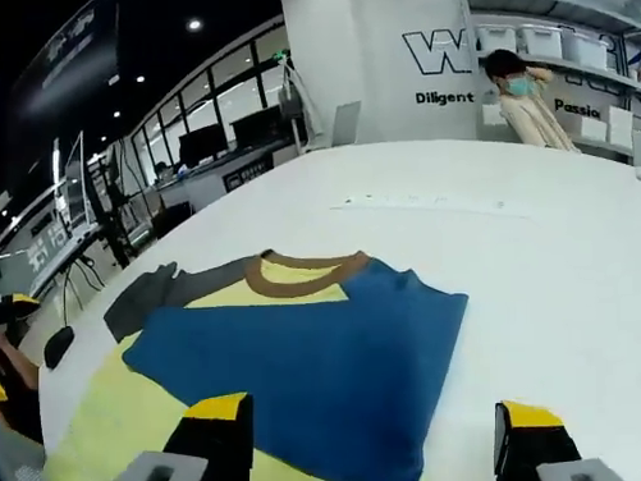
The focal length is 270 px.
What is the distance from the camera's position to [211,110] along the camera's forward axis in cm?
391.8

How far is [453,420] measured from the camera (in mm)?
105

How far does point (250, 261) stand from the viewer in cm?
32.4

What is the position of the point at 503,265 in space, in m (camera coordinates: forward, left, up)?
(0.201, -0.162, -0.018)

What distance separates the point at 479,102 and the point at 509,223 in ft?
5.602

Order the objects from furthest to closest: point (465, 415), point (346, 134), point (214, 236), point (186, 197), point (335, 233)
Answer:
point (186, 197) → point (346, 134) → point (214, 236) → point (335, 233) → point (465, 415)

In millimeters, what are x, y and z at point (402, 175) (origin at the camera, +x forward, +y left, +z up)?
(496, -153, 128)

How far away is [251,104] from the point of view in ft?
11.594

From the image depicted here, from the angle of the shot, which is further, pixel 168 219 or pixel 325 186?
pixel 168 219

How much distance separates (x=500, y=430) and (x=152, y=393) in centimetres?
24.9

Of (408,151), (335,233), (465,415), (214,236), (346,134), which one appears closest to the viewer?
(465,415)

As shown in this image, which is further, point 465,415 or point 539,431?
point 465,415

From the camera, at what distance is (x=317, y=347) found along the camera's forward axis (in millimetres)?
175

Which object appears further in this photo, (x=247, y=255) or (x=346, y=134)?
(x=346, y=134)

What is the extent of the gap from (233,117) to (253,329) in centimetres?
432.4

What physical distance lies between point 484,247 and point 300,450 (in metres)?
0.239

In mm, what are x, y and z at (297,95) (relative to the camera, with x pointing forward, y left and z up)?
(2290, 265, 1373)

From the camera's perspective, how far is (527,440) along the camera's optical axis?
4.8 cm

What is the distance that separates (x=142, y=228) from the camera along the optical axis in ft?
12.644

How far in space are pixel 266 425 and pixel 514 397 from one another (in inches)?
5.76

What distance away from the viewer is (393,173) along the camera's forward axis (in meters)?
0.528

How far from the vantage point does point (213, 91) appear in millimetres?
3700

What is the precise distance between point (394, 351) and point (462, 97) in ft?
8.293
